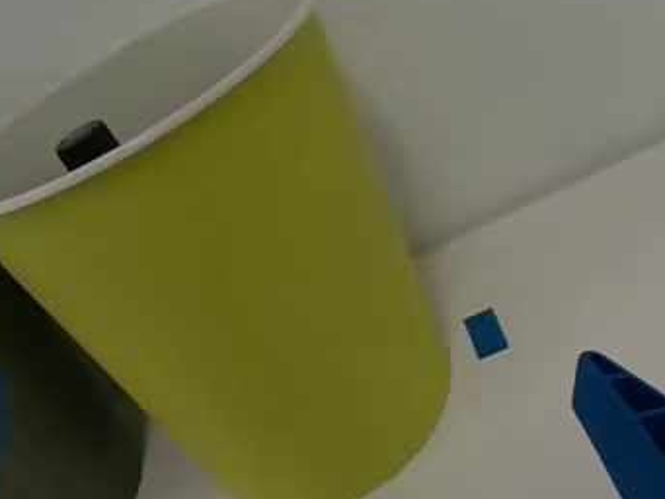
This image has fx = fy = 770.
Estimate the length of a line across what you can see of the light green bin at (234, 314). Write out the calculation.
Physical size ≈ 28.4 cm
Edges: (99, 63), (371, 490)
Size in the image = √((371 - 99)² + (490 - 63)²) = 506 px
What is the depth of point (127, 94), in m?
0.462
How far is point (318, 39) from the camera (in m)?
0.337
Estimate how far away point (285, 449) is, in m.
0.372
